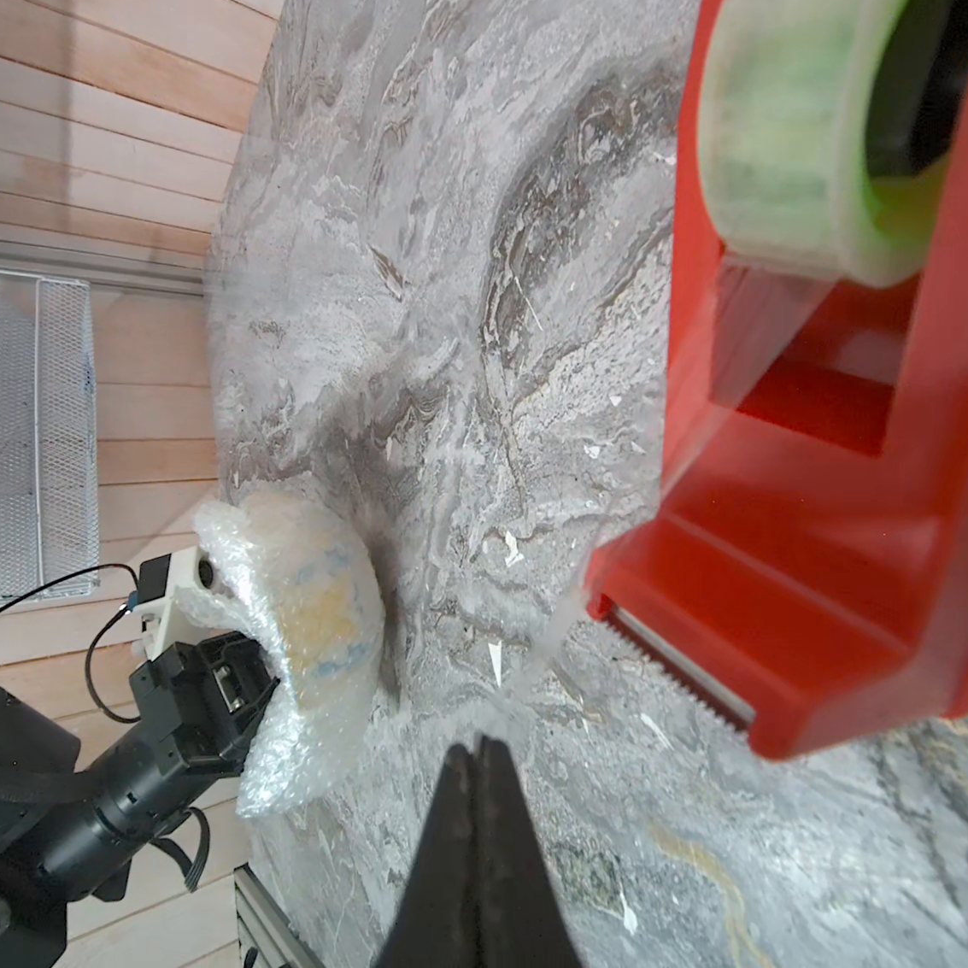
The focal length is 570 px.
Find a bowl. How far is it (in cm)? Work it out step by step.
Location: (326, 620)
Endpoints: (239, 501), (339, 784)
Apparent span = √((339 − 239)² + (784 − 501)²) = 300 px
Real span ≈ 15.1 cm
Depth = focal length × real span ÷ apparent span = 570 × 15.1 ÷ 300 = 28.7 cm
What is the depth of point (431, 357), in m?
0.297
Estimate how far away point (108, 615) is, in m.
0.683
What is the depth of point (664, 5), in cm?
17.4
